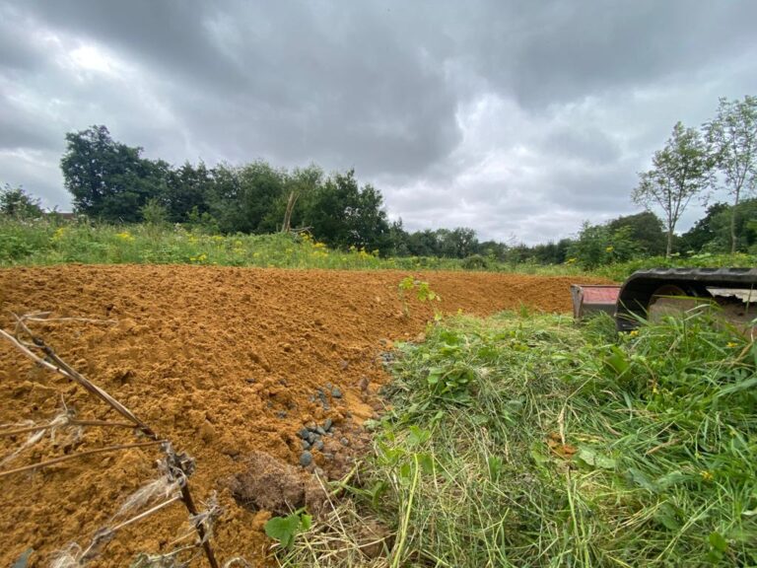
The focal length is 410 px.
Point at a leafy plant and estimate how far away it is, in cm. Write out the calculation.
Position in the image: (288, 527)
Opposite edges: (267, 534), (311, 517)
Size in the image = sqrt((311 - 267)^2 + (534 - 517)^2) = 47 px
True size: about 6.0 cm
Distance = focal length * true size / size in the image = 410 * 6.0 / 47 = 52.3 cm
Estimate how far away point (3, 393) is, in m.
0.56
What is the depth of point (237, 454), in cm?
58.1
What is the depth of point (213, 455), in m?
0.57
